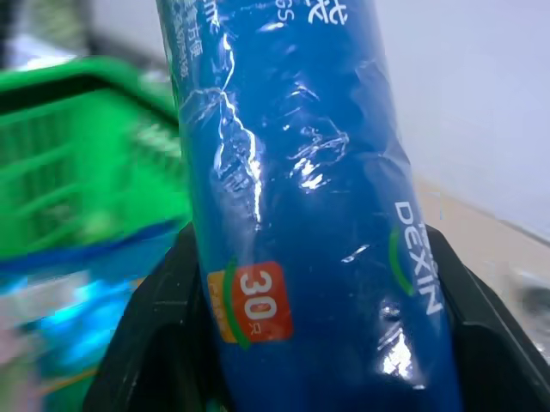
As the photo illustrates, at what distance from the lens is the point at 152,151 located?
253 millimetres

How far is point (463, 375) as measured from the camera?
6.1 cm

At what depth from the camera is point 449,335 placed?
0.200 feet

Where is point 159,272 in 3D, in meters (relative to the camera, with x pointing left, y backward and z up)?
(0.023, -0.068, -0.013)

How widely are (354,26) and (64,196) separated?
270 millimetres

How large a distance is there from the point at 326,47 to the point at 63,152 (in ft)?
0.811

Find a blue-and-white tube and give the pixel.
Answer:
(301, 172)

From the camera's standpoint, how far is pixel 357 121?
6.0 centimetres

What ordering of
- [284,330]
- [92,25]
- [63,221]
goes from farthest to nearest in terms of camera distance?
[92,25], [63,221], [284,330]

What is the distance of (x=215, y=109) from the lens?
6.1cm

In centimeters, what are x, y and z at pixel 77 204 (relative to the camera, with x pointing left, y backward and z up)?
(16.1, -27.4, 0.2)

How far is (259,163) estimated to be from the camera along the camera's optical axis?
58 mm

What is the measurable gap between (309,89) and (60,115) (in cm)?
23.4

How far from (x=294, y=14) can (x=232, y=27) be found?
11mm

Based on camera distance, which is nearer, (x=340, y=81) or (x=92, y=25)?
(x=340, y=81)

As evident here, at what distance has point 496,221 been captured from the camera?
52.4cm

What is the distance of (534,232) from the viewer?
1.666ft
